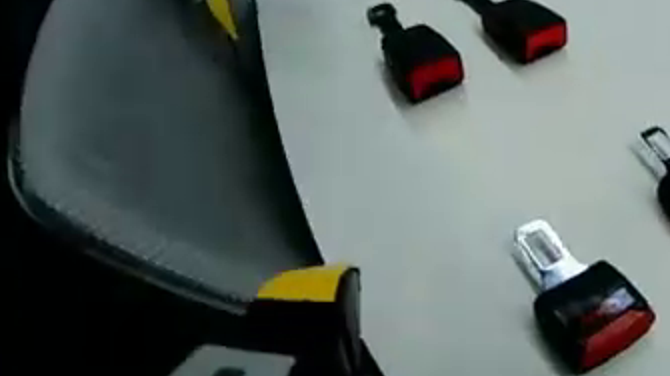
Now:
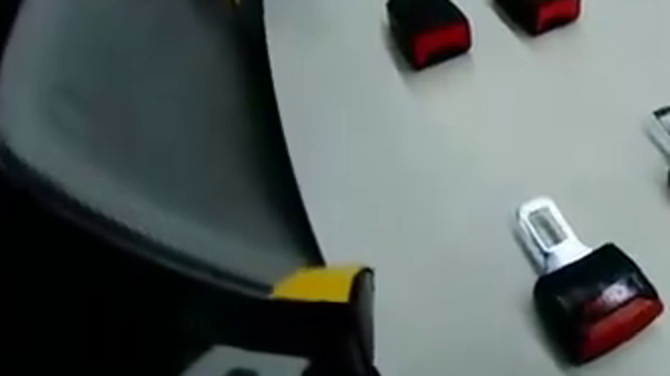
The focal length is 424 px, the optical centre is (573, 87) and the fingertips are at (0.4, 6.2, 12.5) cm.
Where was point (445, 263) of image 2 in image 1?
[448, 284]
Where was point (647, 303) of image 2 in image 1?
[639, 314]
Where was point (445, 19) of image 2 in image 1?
[437, 53]
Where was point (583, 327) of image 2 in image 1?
[580, 339]
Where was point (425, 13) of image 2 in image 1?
[418, 48]
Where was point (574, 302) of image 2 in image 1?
[571, 316]
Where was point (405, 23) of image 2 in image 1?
[399, 59]
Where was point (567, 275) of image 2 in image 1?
[563, 290]
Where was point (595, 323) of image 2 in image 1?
[591, 335]
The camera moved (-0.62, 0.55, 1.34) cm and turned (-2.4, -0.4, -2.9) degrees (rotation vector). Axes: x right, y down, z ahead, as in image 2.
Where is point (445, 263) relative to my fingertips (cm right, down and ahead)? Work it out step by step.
Match in image 1: (448, 284)
Lens distortion: too large to triangulate
Depth by eye ≈ 20.1 cm
Right of the camera ≈ -6.7 cm
Down from the camera ≈ 9.2 cm
Offset = (right, down, depth) - fingertips = (-6.7, 9.2, 20.1) - (0.4, 6.2, 12.5) = (-7.1, 3.0, 7.6) cm
Would closing now pinch that exact spot? no
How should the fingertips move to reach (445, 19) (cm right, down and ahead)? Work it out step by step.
Match in image 1: (437, 53)
Lens distortion: small
With the camera's turn undone = (437, 53) rotated by (2.4, 0.4, 2.9) degrees = (442, 28)
Disparity in y = 28 - 19 = 9 px, too small to triangulate
Depth by eye ≈ 29.5 cm
Right of the camera ≈ -9.4 cm
Down from the camera ≈ -4.9 cm
Offset = (right, down, depth) - fingertips = (-9.4, -4.9, 29.5) - (0.4, 6.2, 12.5) = (-9.8, -11.1, 17.0) cm
Would closing now pinch that exact spot? no
